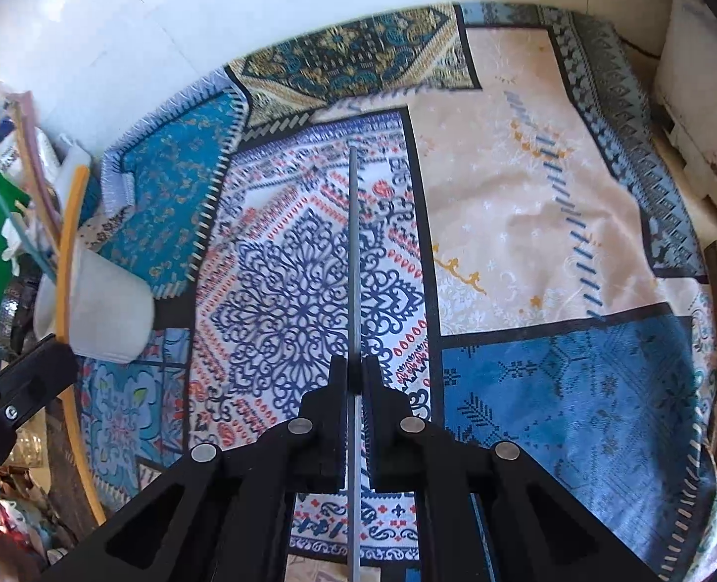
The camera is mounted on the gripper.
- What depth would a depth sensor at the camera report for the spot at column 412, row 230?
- 18.4 centimeters
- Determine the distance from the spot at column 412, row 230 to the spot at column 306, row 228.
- 7.3 centimeters
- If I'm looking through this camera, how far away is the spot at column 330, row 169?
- 21.6 centimeters
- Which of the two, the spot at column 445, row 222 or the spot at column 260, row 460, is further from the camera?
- the spot at column 445, row 222
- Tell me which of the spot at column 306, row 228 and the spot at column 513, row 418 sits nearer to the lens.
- the spot at column 513, row 418
